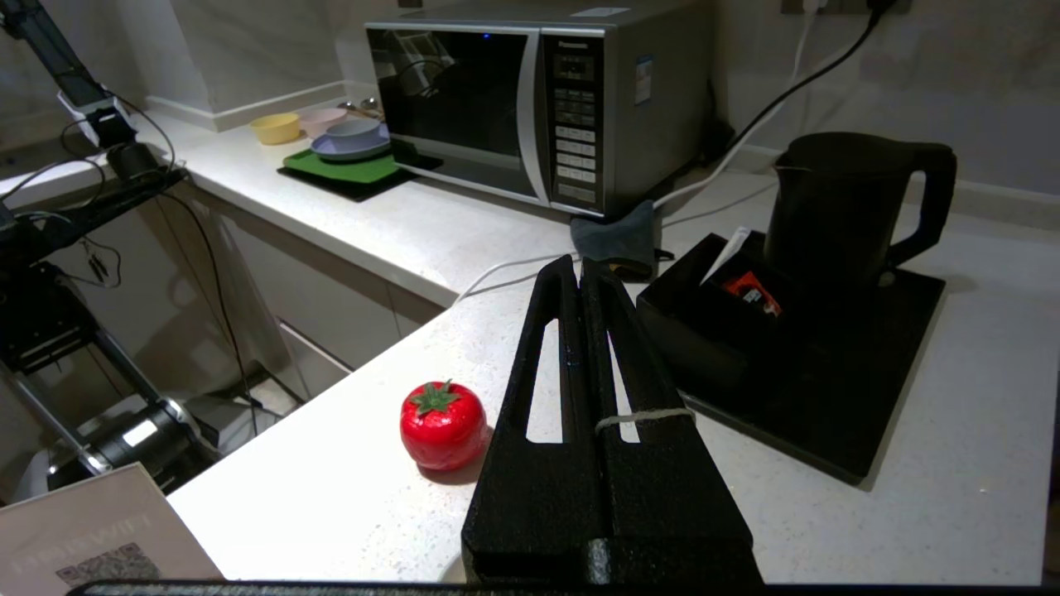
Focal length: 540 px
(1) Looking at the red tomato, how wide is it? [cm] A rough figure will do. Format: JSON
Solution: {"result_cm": 7}
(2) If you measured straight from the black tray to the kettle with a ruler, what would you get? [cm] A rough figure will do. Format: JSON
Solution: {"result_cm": 20}
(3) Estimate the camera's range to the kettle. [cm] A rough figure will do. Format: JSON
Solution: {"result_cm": 54}
